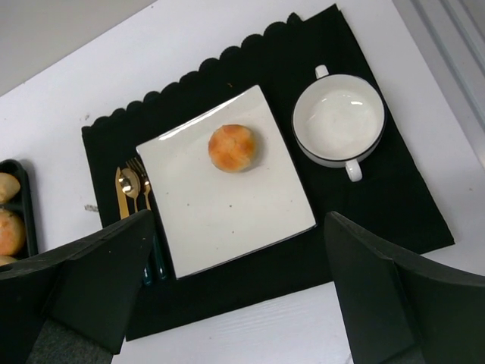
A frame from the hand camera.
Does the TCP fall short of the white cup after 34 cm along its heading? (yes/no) no
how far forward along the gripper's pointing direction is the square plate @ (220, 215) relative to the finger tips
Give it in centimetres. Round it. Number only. 15
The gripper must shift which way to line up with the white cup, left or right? right
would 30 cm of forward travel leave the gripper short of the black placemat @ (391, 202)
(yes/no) no
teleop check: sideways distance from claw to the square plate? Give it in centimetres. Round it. 4 left
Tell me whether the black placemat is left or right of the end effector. right
